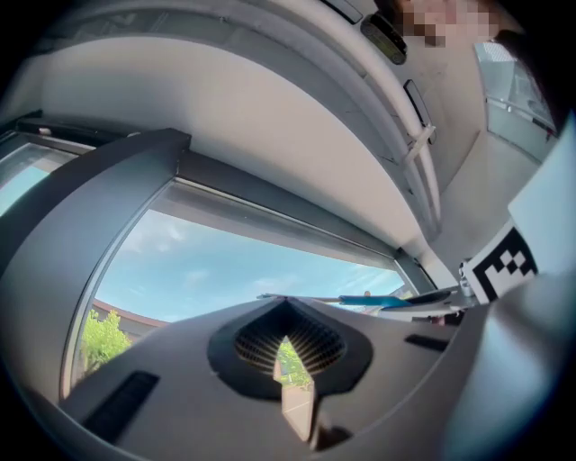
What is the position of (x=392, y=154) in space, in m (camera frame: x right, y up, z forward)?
(0.685, 0.493, 0.661)

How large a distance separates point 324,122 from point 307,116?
57 mm

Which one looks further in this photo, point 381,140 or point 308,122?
point 381,140

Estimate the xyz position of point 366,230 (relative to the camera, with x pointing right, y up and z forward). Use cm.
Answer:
(49.4, 1.0, 75.0)

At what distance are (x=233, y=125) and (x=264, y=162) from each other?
0.142 m

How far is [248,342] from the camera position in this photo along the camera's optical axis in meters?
0.065

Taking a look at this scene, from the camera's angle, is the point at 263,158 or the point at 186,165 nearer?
the point at 186,165

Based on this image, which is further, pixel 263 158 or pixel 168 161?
pixel 263 158

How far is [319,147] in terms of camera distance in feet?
1.284

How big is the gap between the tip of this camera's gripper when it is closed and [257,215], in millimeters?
391

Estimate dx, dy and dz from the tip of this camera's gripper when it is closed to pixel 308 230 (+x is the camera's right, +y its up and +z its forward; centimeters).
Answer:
(9.0, 5.7, 45.7)

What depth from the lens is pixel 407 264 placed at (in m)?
0.975

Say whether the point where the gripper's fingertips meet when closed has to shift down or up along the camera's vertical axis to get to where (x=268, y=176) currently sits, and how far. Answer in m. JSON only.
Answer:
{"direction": "up", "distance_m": 0.240}

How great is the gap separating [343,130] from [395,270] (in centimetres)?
142.8

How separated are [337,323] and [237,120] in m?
0.456

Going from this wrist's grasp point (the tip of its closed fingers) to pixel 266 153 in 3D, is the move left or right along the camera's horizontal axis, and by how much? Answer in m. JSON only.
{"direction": "left", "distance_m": 0.064}

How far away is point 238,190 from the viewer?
0.400 metres

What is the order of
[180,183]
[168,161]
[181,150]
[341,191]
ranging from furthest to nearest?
[341,191] → [180,183] → [181,150] → [168,161]

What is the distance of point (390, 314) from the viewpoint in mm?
125

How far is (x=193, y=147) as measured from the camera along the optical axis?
31.7 cm

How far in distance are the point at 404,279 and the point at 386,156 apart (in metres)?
1.063

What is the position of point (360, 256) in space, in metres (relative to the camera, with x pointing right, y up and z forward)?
(0.529, -0.172, 0.875)

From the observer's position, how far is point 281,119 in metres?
0.318

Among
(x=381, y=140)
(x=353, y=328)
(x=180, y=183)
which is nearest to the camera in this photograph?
(x=353, y=328)

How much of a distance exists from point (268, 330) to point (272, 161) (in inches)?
17.09

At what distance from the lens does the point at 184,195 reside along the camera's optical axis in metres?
0.353

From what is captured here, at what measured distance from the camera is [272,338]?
0.086 meters
